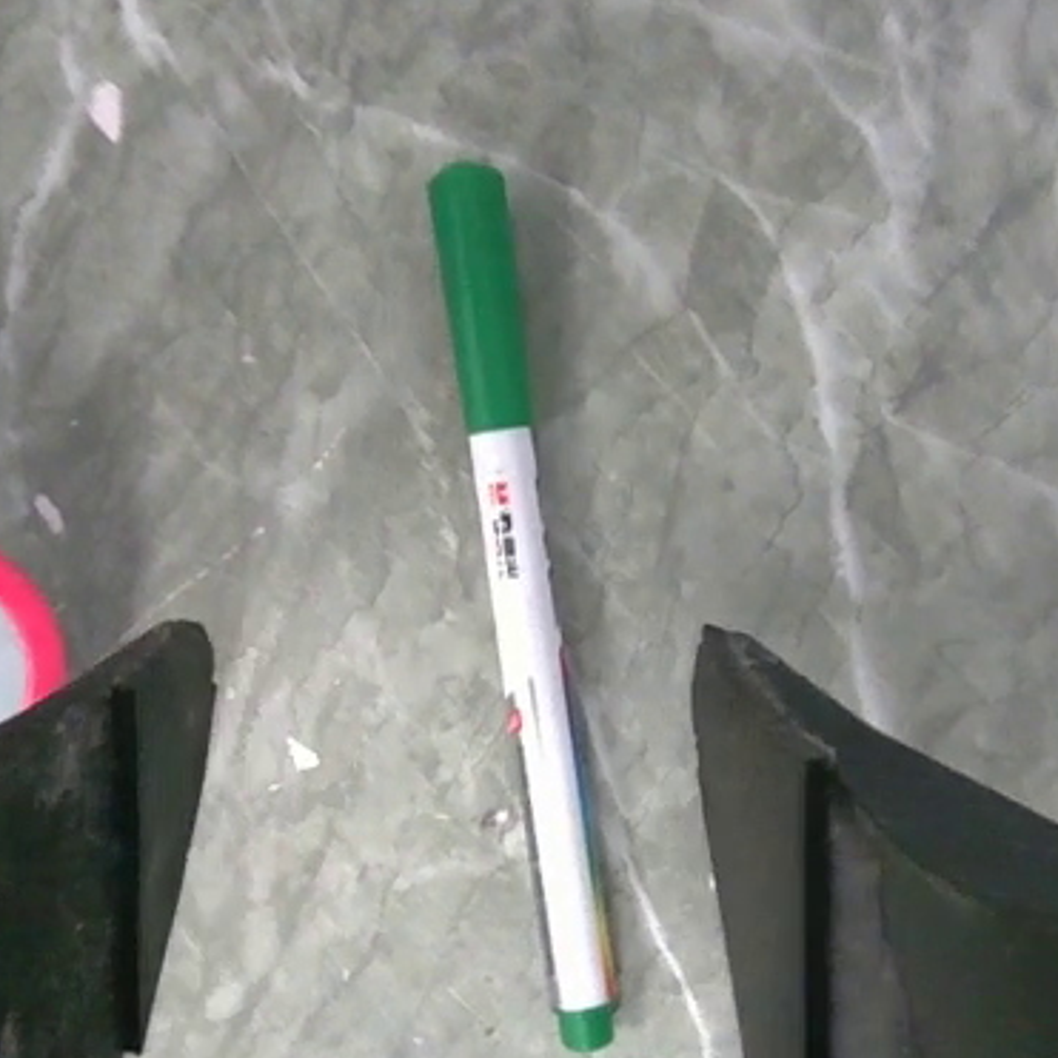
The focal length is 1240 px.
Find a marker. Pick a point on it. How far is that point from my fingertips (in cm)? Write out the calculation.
Where the fingertips would meet: pixel (456, 666), depth ≈ 14.9 cm
Marker: pixel (469, 189), depth ≈ 19.6 cm
Forward = object depth - fingertip depth = 19.6 - 14.9 = 4.7 cm
Right of the fingertips ≈ 0.0 cm
Down from the fingertips ≈ -7.0 cm
Distance = sqrt(forward^2 + right^2 + down^2) = sqrt(4.7^2 + 0.0^2 + (-7.0)^2) = 8.4 cm
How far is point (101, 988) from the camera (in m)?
0.134
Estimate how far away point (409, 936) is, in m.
0.214
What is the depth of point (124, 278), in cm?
22.7
